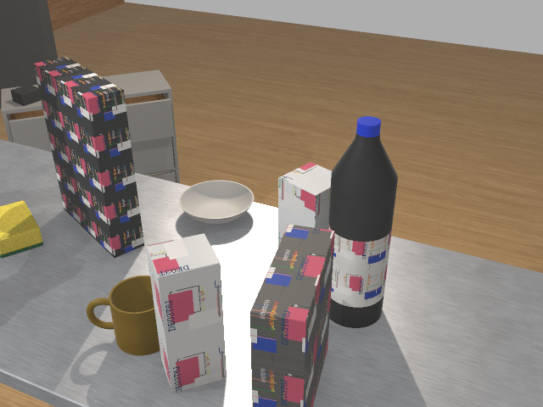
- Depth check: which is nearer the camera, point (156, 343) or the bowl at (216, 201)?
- Point (156, 343).
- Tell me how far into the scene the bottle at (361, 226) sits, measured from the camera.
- 81.8 cm.
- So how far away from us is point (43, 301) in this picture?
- 96.3 cm.
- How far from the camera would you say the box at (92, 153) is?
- 96.8 cm.
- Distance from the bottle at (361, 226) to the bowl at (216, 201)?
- 45.3 cm.
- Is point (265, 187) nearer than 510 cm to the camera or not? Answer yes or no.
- Yes.
